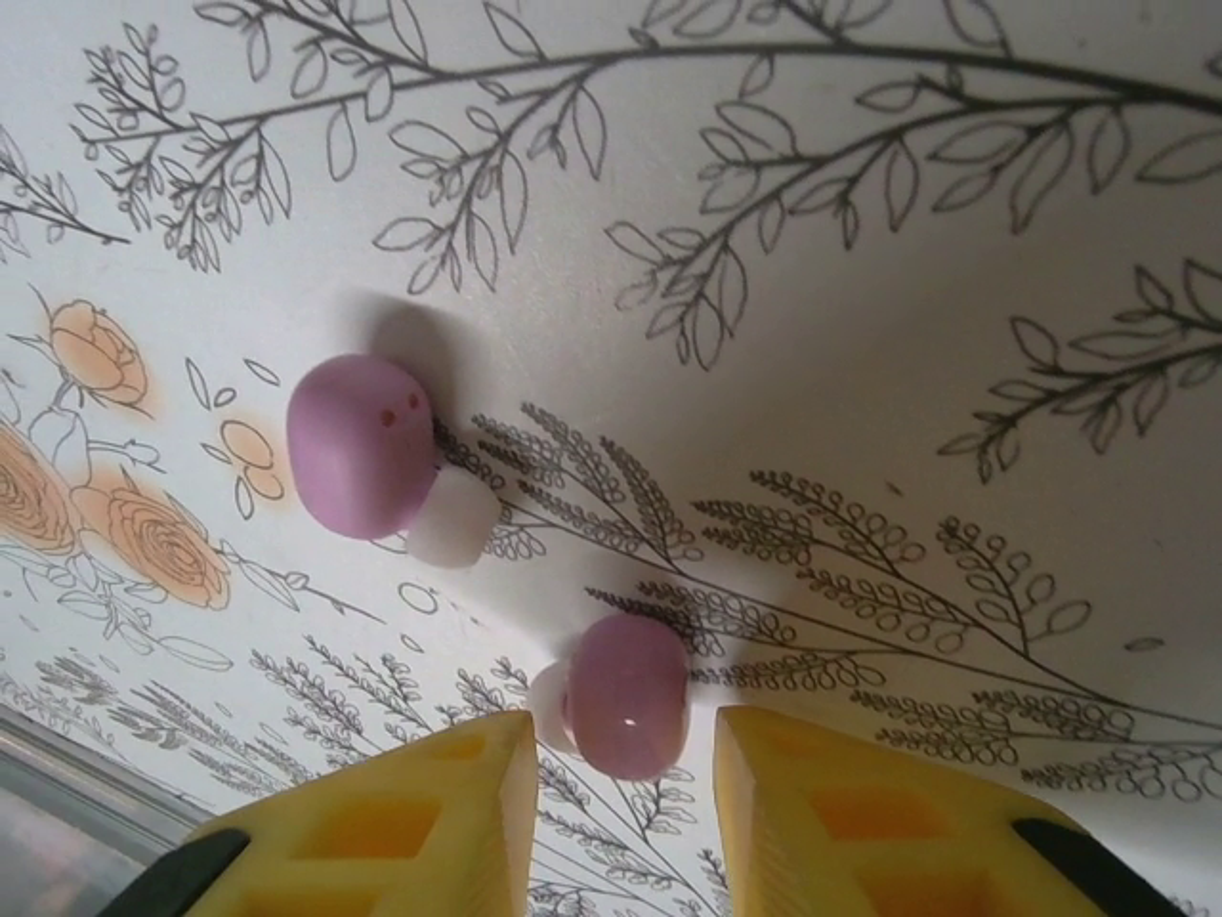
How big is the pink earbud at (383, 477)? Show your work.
Physical size: about 2.6 cm
Edge pixels: (313, 371), (443, 567)
Apparent size = sqrt((443 - 313)^2 + (567 - 371)^2) = 235 px
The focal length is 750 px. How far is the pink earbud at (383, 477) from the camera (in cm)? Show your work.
Depth = focal length * physical size / apparent size = 750 * 2.6 / 235 = 8.3 cm
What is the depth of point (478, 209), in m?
0.070
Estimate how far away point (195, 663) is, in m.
0.152
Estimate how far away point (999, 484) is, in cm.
6.6
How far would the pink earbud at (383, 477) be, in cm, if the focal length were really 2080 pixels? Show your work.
Depth = focal length * physical size / apparent size = 2080 * 2.6 / 235 = 23.0 cm
